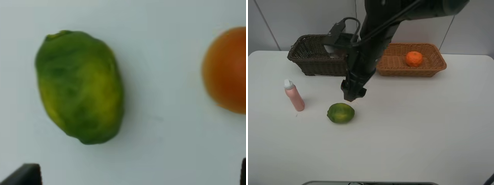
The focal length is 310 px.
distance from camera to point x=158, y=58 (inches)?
10.6 inches
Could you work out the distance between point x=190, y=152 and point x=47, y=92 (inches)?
5.5 inches
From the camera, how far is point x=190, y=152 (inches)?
10.7 inches
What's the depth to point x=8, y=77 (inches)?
10.4 inches
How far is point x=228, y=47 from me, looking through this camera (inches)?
9.0 inches
